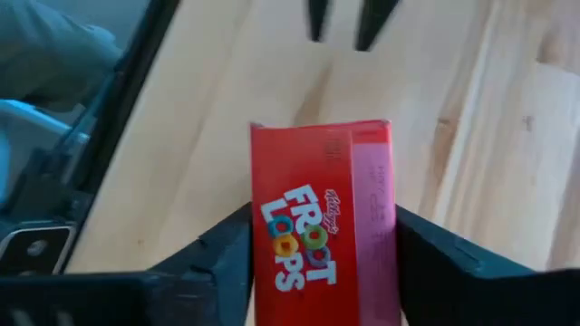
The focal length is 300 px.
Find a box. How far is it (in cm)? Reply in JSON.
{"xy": [323, 197], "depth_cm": 8.2}
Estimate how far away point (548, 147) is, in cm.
21.6
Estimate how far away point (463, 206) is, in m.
0.21
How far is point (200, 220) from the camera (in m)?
0.20
